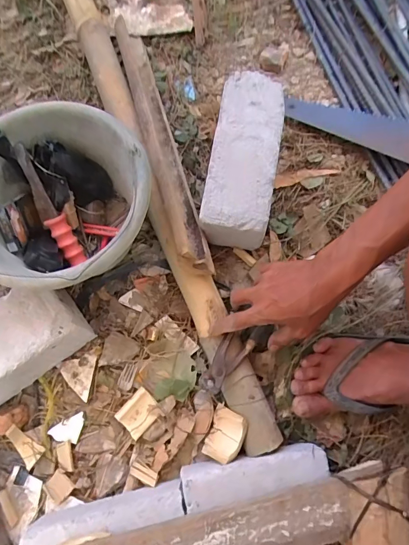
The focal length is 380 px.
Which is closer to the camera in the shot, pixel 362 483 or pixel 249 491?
pixel 362 483

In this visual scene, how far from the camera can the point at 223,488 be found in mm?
471

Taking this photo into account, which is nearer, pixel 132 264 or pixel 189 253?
pixel 189 253

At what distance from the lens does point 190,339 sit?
601 mm

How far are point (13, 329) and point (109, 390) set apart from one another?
6.70 inches

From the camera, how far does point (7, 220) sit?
0.525 meters

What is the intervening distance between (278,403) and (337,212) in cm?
32.5

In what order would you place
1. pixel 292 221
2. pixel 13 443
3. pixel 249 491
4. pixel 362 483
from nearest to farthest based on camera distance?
pixel 362 483 < pixel 249 491 < pixel 13 443 < pixel 292 221

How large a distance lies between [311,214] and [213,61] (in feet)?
1.178

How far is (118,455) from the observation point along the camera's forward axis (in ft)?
1.812

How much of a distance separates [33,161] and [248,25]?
0.522 metres

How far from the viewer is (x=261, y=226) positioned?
1.783ft

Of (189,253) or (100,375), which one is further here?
(100,375)

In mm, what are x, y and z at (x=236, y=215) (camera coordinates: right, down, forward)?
(45, -81, 540)

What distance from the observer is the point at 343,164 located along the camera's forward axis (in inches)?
26.07

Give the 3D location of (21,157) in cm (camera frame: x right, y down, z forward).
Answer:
(-26.4, -16.5, 54.9)

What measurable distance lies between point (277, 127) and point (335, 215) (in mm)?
176

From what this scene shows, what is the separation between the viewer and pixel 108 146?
0.551 m

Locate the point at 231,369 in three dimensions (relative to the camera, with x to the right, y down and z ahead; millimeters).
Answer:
(37, 135, 528)

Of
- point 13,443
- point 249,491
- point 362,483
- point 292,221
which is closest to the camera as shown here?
point 362,483

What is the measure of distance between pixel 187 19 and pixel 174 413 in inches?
28.12

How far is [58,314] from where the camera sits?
1.700ft

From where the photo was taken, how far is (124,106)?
25.03 inches
